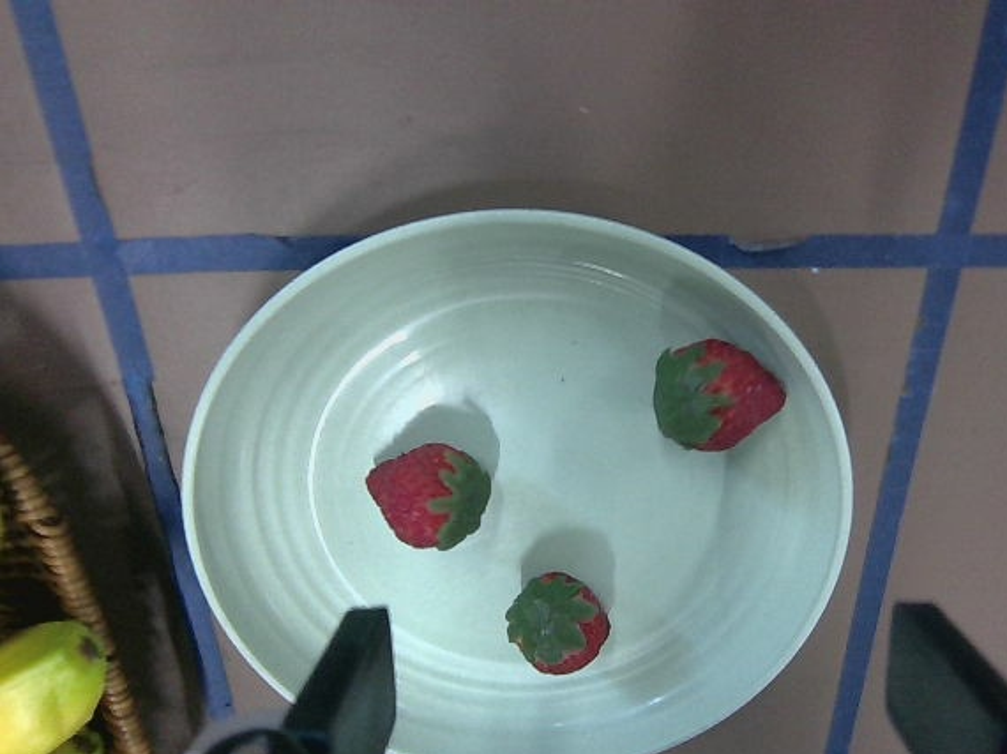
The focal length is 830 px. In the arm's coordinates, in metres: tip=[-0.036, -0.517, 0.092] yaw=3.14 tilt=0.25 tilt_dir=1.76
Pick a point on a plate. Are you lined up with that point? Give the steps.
Plate: at (500, 334)
Going straight down, the gripper lands at: (607, 406)
Error right in the image ~ -0.031 m
Error up in the image ~ 0.025 m
Image right, in the arm's axes = (cos(yaw), sin(yaw)) = (cos(3.14), sin(3.14)) = (-1.000, 0.002)
Image up, in the arm's axes = (-sin(yaw), cos(yaw)) = (-0.002, -1.000)
Move = error right * image right + error up * image up = -0.031 * (-1.000, 0.002) + 0.025 * (-0.002, -1.000) = (0.031, -0.025) m
New position = tip + move = (-0.036, -0.517) + (0.031, -0.025) = (-0.005, -0.542) m
Length of the move = sqrt(0.031**2 + (-0.025)**2) = 0.040 m
Lined up (within 0.02 m)? 0.040 >= 0.02, so no
